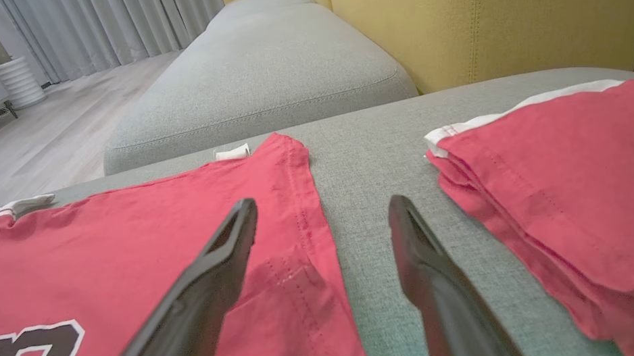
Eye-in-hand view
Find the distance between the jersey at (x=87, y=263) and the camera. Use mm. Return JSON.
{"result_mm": 213}
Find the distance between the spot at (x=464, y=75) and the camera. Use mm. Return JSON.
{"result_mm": 500}
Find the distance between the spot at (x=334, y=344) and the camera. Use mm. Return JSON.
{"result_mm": 125}
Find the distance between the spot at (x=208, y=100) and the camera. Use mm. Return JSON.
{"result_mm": 559}
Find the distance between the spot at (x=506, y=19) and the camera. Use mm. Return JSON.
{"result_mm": 432}
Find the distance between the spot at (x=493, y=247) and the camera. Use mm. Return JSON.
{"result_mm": 164}
